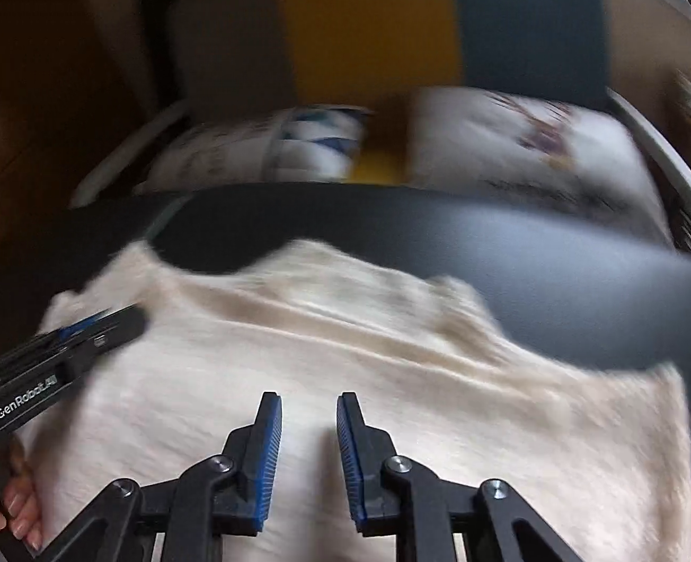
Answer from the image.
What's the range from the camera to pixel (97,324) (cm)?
Looks like 14.4cm.
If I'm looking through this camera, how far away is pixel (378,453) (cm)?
Approximately 8.3cm.
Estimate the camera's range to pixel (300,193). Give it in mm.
I'd say 293mm.
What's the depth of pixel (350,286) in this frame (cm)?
Its depth is about 19.7cm.
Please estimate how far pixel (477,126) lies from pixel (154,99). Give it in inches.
It comes to 50.3in.
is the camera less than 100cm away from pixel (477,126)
yes
